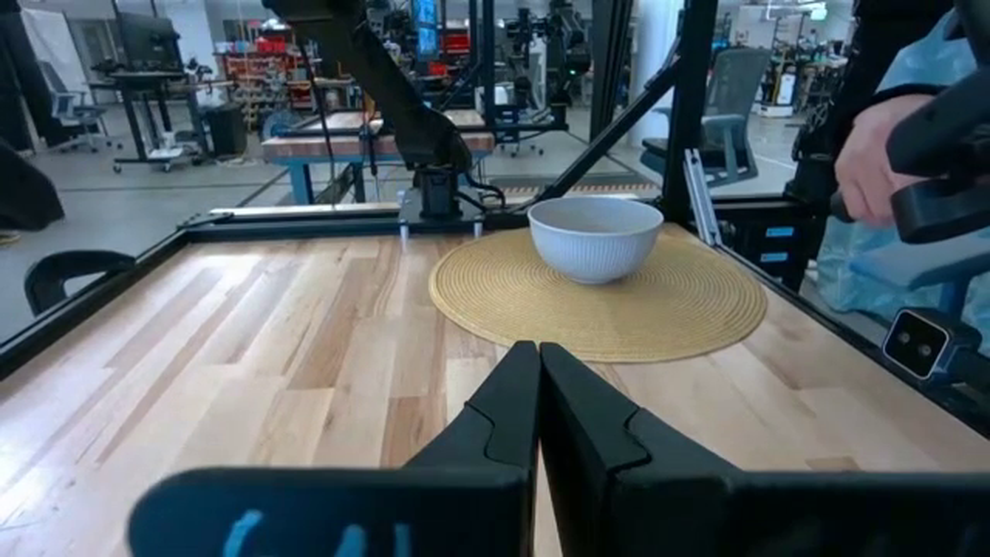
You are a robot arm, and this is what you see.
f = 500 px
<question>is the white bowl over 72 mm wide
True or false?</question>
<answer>true</answer>
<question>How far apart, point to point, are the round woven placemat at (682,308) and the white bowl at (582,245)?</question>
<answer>about 124 mm</answer>
